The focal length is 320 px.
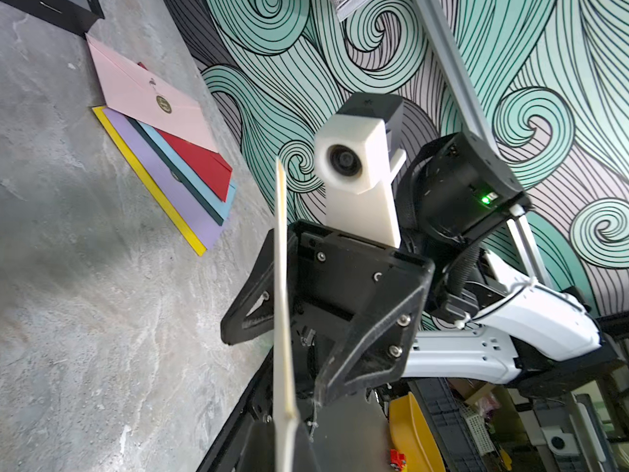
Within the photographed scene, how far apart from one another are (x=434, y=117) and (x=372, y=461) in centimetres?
65.4

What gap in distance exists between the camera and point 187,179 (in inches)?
19.56

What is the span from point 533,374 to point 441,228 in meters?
0.32

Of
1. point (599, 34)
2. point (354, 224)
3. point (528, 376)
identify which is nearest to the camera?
point (354, 224)

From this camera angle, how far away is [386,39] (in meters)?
0.64

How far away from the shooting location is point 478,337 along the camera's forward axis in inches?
18.38

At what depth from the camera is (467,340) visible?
1.520ft

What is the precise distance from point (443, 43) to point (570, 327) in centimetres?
45.3

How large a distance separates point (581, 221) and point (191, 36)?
842 mm

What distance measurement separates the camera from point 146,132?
17.91 inches

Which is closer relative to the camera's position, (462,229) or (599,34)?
(462,229)

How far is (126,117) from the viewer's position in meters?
0.43

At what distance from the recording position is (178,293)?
39.9 centimetres

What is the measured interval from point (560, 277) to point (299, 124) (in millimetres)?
583

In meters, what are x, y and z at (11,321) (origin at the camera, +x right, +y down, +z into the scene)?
(-0.248, 0.065, 0.235)

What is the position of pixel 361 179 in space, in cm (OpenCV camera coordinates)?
(2.5, -3.0, 19.3)

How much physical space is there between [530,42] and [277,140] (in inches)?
18.33

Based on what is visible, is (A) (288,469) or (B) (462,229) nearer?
(A) (288,469)

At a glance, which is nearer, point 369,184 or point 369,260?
point 369,184

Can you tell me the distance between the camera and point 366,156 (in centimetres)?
18.0

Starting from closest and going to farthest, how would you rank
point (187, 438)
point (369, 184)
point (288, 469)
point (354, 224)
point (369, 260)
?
point (288, 469)
point (369, 184)
point (369, 260)
point (354, 224)
point (187, 438)

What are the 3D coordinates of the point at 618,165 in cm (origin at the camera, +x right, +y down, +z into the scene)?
(49.3, -10.7, 60.4)

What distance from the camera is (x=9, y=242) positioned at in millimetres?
253
